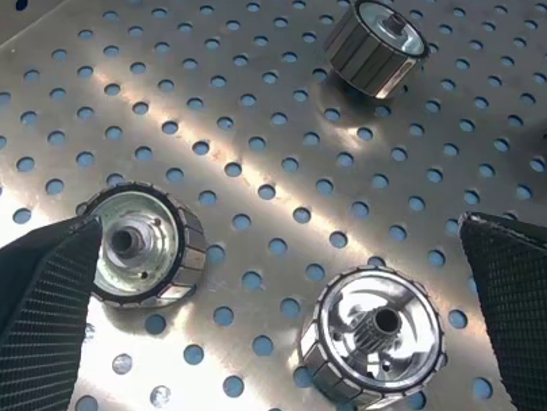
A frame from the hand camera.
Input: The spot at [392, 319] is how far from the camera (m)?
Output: 0.160 m
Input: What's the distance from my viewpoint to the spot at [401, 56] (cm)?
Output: 21.9 cm
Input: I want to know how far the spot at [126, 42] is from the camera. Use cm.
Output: 23.8 cm
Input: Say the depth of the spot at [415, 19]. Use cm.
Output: 27.7 cm
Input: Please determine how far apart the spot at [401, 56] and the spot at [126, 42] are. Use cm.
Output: 12.2 cm
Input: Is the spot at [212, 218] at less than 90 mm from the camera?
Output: No
